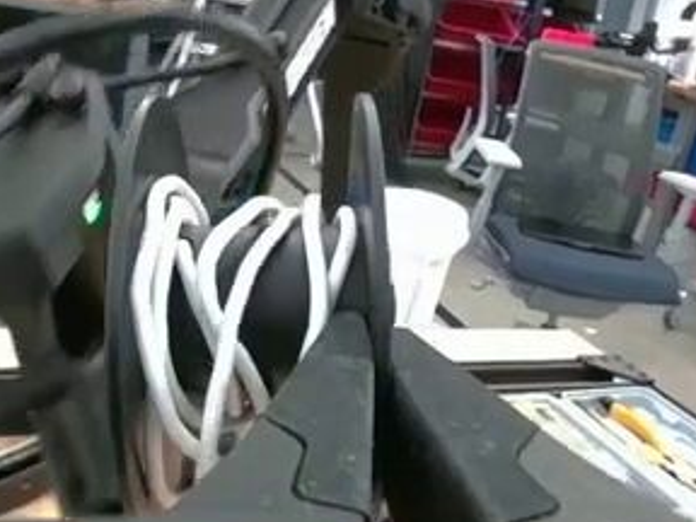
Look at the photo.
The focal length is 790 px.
- Relative to the camera, is the white coil at (x=230, y=329) nearer than the surface at (x=51, y=216)?
[A] No
[B] Yes
- B
- What's the camera depth reading for the surface at (x=486, y=192)?
[A] 407.5 cm
[B] 234.0 cm
[C] 709.7 cm
- B
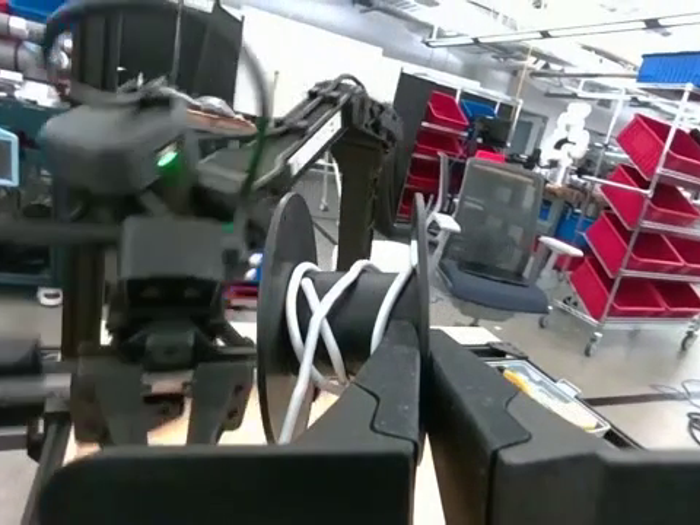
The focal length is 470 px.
- Relative to the camera, is the surface at (x=139, y=48) nearer than the black-and-silver reel at (x=346, y=339)?
[A] Yes
[B] No
- B
- What's the camera depth reading for the surface at (x=16, y=308)?
[A] 215.6 cm
[B] 112.4 cm
- A
